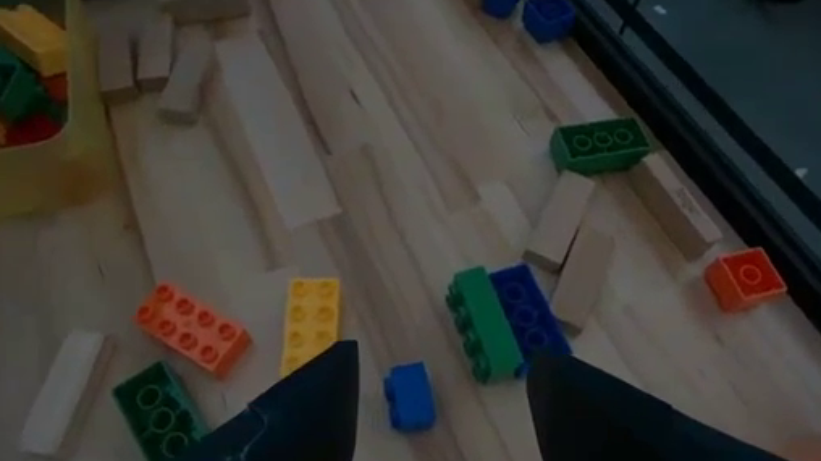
Would the yellow block at (33, 36) be cut away before the middle if you cropped the photo bit by bit from its right side? Return JSON.
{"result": "no"}
Which sits closer to the frame's left border: the small blue block at (406, 382) or the yellow block at (33, 36)? Return JSON.
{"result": "the yellow block"}
